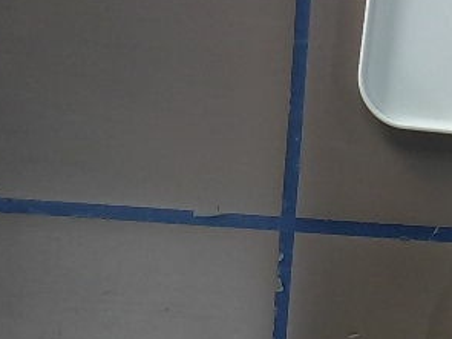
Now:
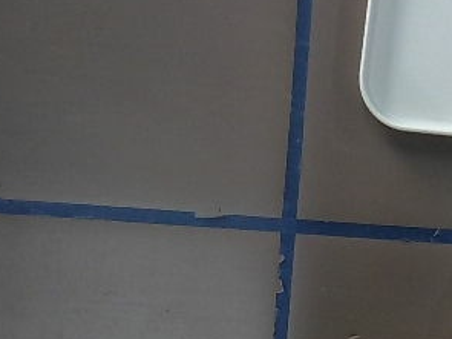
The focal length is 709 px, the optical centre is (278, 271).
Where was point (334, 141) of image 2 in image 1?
[333, 140]
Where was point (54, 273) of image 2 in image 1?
[53, 272]
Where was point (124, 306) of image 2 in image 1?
[123, 304]
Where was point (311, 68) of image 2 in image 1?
[310, 66]
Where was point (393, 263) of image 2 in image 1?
[392, 261]
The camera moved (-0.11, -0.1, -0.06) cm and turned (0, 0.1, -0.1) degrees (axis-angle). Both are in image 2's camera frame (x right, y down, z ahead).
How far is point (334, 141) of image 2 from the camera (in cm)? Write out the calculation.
In image 1: (333, 140)
Lens distortion: small
Corrected for the turn = (333, 140) rotated by (0, -0.1, 0.1) degrees = (332, 140)
Disparity in x = 332 - 334 = -2 px, too small to triangulate
Depth by eye ≈ 47.6 cm
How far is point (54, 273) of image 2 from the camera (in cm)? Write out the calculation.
In image 1: (53, 272)
Lens distortion: small
Corrected for the turn = (53, 272) rotated by (0, -0.1, 0.1) degrees = (52, 272)
Disparity in x = 52 - 54 = -2 px, too small to triangulate
Depth by eye ≈ 48.6 cm
